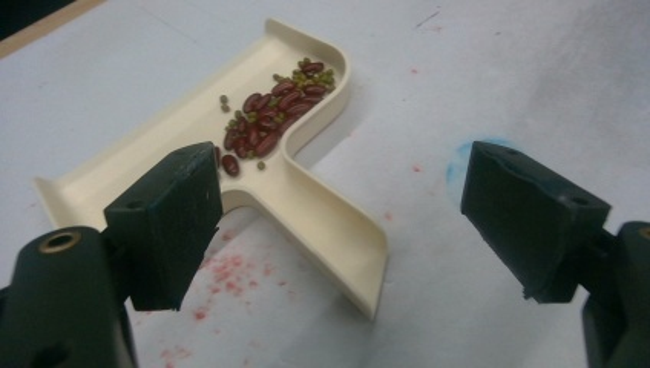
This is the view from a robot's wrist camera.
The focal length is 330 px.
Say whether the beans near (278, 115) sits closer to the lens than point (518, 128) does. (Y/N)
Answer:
N
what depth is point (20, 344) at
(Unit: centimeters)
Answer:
Approx. 4.7 centimeters
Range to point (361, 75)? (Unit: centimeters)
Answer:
Approx. 20.8 centimeters
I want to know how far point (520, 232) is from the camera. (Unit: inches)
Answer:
Approx. 3.1 inches
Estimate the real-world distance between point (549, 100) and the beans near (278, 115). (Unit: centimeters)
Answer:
Approx. 14.6 centimeters
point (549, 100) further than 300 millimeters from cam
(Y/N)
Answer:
N
